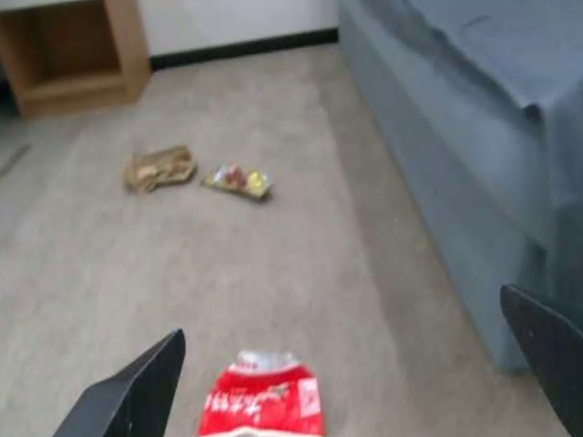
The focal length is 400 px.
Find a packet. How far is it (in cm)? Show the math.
Location: (264, 403)
Edges: (206, 399), (320, 402)
Span in the image = sqrt((320 - 206)^2 + (402 - 399)^2) = 114 px
True span ≈ 15.2 cm
Distance from the camera = focal length * true span / span in the image = 400 * 15.2 / 114 = 53.3 cm
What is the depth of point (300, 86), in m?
1.40
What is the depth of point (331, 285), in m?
0.70
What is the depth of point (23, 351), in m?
0.65
